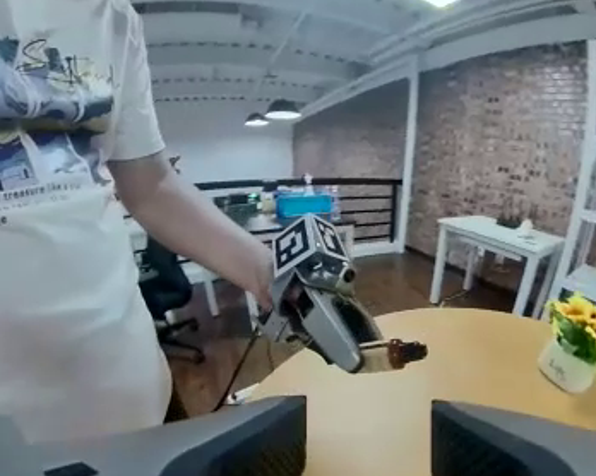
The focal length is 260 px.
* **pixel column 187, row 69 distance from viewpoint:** 4013 mm.
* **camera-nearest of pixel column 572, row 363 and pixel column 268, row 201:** Pixel column 572, row 363.
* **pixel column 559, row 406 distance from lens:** 255 mm.
